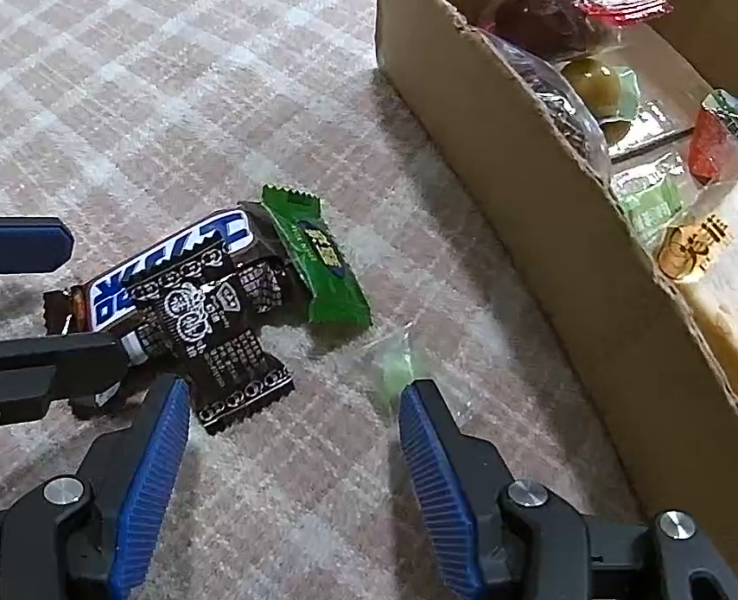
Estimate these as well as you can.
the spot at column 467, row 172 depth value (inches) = 7
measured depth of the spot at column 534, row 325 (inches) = 6
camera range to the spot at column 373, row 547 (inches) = 5
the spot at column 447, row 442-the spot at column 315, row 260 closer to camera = spot at column 447, row 442
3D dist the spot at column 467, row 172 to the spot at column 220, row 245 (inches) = 3
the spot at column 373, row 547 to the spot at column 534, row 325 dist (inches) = 3
